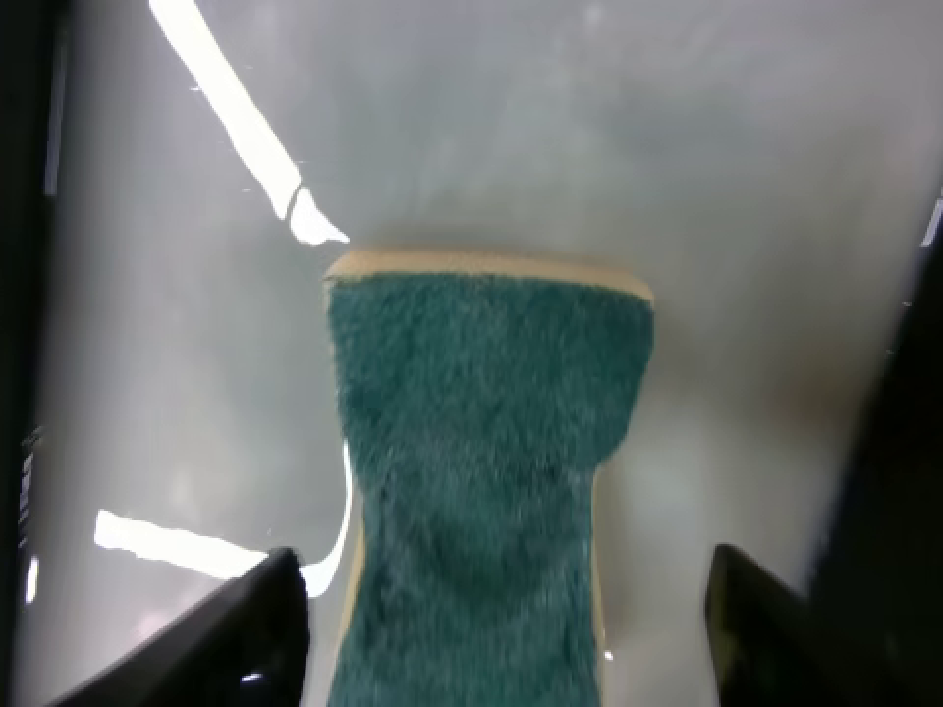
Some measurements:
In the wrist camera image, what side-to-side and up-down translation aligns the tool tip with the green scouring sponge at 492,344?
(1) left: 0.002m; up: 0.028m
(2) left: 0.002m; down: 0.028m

(1) left: 0.002m; up: 0.028m

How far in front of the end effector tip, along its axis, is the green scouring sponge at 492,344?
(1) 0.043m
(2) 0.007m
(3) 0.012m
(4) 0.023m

(4) 0.023m

